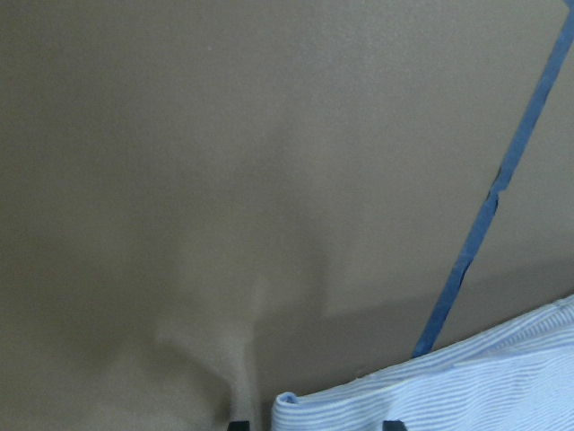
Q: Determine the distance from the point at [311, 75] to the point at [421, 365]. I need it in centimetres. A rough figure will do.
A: 14 cm
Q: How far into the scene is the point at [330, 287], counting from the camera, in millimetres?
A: 177 mm
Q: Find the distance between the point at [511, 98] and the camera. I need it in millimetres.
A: 199 mm
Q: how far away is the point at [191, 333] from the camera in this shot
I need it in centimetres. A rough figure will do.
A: 16 cm
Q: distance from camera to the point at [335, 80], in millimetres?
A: 163 mm
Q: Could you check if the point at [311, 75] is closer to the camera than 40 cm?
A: yes
